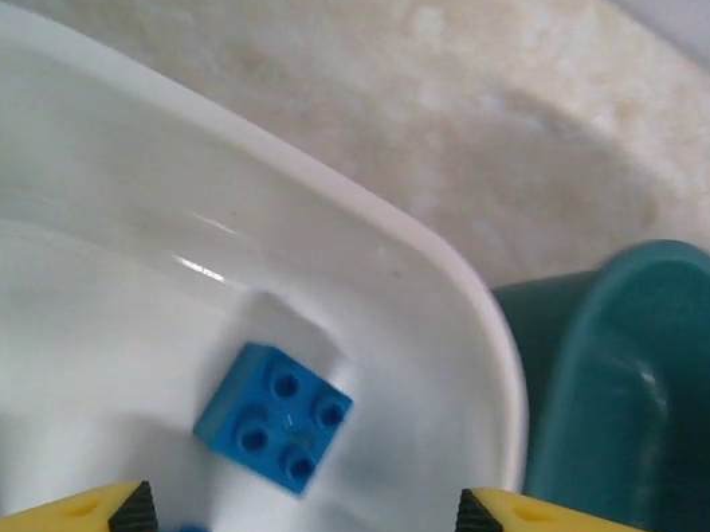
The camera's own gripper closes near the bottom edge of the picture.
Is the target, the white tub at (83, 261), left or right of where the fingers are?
Going by the photo, left.
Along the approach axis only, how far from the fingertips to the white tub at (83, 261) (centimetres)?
5.8 centimetres in the pointing direction.
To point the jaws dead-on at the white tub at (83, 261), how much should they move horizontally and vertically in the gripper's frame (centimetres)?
The gripper should go 5.7 centimetres left and 2.6 centimetres up.
